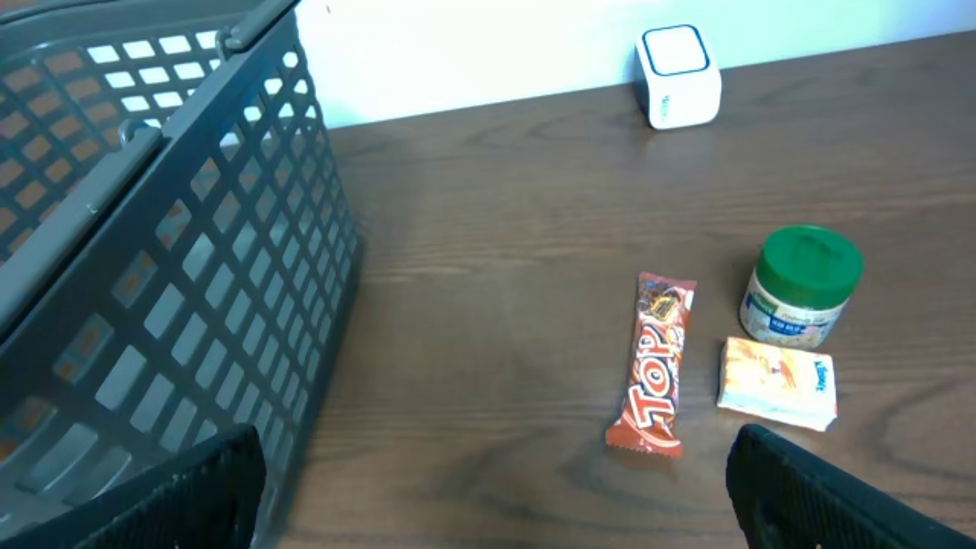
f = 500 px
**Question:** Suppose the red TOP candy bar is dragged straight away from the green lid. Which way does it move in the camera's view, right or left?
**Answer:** Left.

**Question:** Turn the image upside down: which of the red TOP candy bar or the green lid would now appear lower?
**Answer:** The green lid.

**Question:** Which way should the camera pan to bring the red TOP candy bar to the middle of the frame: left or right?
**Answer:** Right.

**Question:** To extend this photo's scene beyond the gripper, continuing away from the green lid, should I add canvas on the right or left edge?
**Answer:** Left.

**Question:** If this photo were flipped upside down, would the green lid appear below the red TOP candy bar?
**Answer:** Yes.

